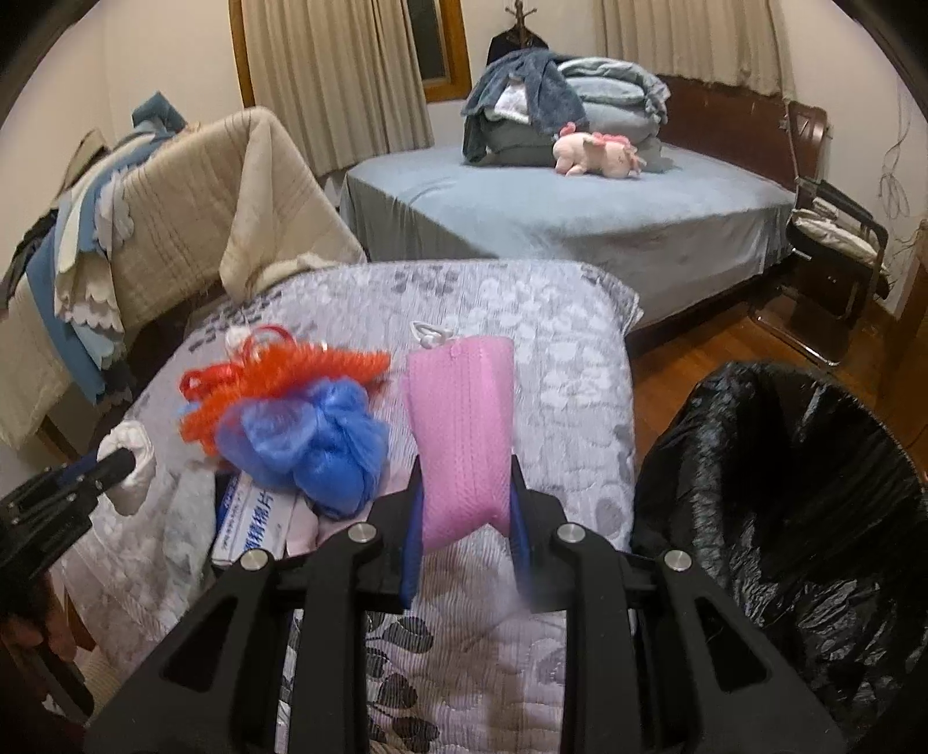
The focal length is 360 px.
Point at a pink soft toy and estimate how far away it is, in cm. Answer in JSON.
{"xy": [597, 151], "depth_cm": 91.2}
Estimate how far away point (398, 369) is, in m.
0.308
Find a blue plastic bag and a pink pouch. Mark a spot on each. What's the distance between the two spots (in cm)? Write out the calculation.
Blue plastic bag: at (313, 440), depth ≈ 17.2 cm
Pink pouch: at (460, 432), depth ≈ 11.5 cm
Offset across the image ≈ 7.9 cm
Depth offset = 17.2 - 11.5 = 5.7 cm
Total distance = sqrt(offset across the image^2 + depth offset^2) = sqrt(7.9^2 + 5.7^2) = 9.7 cm
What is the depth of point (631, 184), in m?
0.873
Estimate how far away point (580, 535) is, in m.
0.075
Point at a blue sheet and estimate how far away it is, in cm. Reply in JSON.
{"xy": [580, 214], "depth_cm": 65.6}
